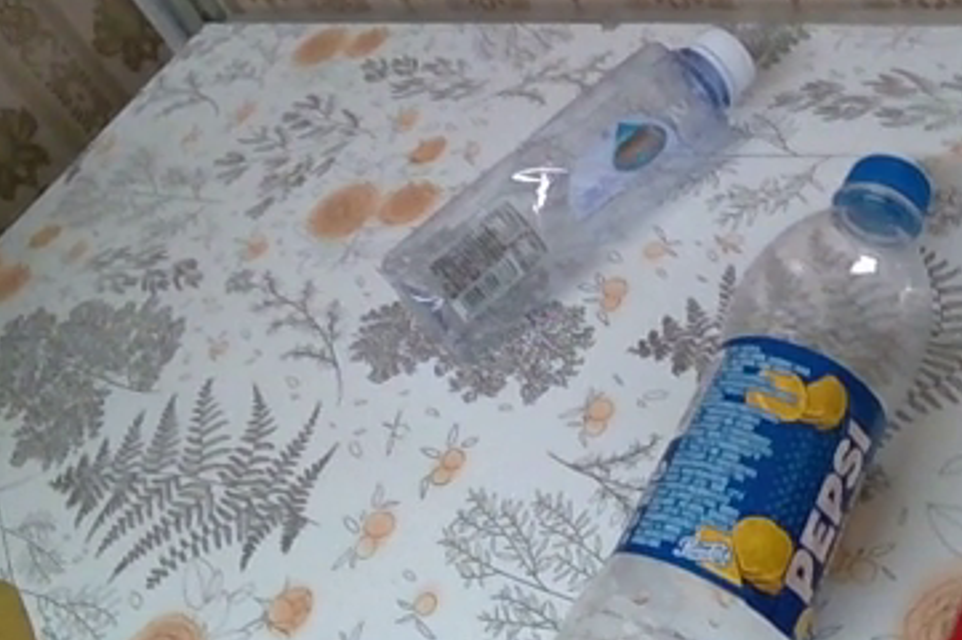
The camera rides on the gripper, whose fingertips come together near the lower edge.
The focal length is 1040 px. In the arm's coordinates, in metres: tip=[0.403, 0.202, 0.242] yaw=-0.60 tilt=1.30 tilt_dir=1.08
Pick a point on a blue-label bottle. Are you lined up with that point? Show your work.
Blue-label bottle: at (758, 494)
Going straight down, the gripper lands: below the image
Error right in the image ≈ -0.002 m
Error up in the image ≈ 0.116 m
Image right, in the arm's axes = (cos(yaw), sin(yaw)) = (cos(-0.60), sin(-0.60)) = (0.825, -0.565)
Image up, in the arm's axes = (-sin(yaw), cos(yaw)) = (0.565, 0.825)
Move = error right · image right + error up · image up = -0.002 · (0.825, -0.565) + 0.116 · (0.565, 0.825) = (0.064, 0.097) m
Target = tip + move = (0.403, 0.202) + (0.064, 0.097) = (0.467, 0.299) m
Distance to move = √(0.064² + 0.097²) = 0.116 m
Lined up (within 0.02 m)? 0.116 ≥ 0.02, so no
